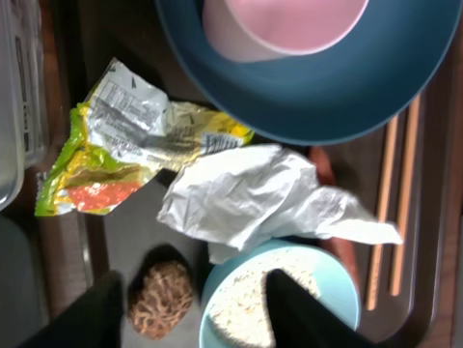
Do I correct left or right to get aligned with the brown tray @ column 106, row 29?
Left
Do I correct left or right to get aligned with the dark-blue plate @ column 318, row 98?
Right
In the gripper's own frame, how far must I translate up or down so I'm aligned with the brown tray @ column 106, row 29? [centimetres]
Up: 6.8 cm
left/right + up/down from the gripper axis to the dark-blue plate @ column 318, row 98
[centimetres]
Right: 9.2 cm / up: 2.1 cm
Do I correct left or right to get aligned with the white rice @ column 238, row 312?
Right
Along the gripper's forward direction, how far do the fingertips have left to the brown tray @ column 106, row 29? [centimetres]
15.7 cm
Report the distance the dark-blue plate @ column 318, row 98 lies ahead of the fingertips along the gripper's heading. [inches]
6.4 in
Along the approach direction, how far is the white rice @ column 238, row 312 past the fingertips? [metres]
0.104 m
